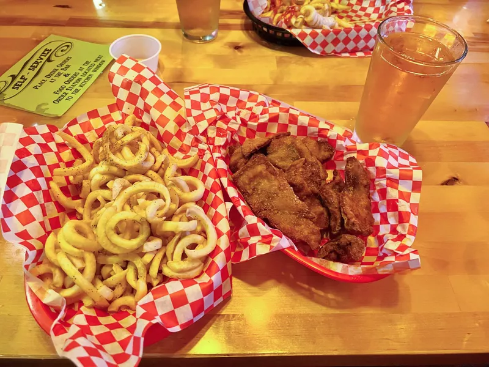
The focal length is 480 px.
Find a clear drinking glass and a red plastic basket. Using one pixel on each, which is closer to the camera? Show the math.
Clear drinking glass: at (405, 75), depth ≈ 46.3 cm
Red plastic basket: at (51, 316), depth ≈ 38.0 cm
Comparison: 38.0 < 46.3
Answer: red plastic basket
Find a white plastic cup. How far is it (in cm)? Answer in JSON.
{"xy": [137, 49], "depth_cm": 62.3}
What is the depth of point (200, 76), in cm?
63.5
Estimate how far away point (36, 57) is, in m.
0.645
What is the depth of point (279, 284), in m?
0.433
